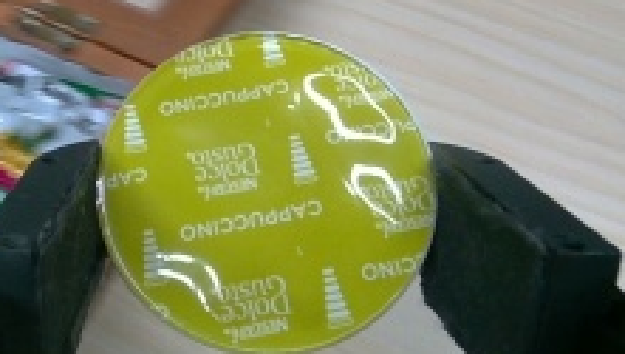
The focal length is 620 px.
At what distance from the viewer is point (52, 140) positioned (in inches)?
6.50

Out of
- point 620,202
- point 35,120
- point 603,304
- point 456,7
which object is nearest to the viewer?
point 603,304

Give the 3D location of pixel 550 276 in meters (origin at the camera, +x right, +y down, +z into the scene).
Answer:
(0.025, 0.011, 0.073)

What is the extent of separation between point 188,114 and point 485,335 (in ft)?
0.17

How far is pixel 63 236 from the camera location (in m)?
0.07

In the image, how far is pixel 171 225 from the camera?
87 mm

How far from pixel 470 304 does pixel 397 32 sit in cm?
17.4

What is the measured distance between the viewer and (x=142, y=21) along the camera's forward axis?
0.587ft

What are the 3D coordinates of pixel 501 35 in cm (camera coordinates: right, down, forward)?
(7.1, -5.5, 24.9)

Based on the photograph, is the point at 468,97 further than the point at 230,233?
Yes

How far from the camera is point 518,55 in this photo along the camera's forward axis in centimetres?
24.5

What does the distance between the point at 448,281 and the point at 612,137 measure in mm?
166

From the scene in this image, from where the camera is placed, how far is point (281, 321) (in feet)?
0.29

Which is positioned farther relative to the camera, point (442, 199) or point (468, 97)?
point (468, 97)

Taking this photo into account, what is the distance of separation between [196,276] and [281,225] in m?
0.01

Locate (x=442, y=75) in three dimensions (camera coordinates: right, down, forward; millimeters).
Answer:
(47, -38, 239)

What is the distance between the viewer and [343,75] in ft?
0.31

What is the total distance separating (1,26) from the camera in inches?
6.65

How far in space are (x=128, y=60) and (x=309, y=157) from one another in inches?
3.83

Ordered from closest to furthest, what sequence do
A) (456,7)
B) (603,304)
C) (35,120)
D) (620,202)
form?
(603,304)
(35,120)
(620,202)
(456,7)

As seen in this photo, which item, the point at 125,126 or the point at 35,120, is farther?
the point at 35,120

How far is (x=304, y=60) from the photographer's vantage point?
94 mm
